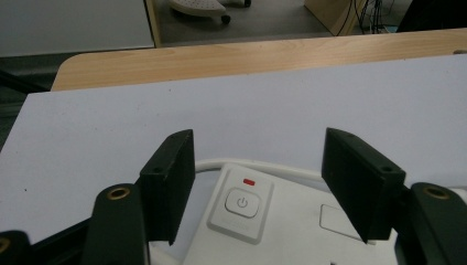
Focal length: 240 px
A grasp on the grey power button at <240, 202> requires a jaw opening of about 1.8 cm.
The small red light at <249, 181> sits 14.1 cm from the camera.
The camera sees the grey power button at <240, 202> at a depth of 13.2 cm.
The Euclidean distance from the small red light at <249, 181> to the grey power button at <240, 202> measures 1.4 cm.
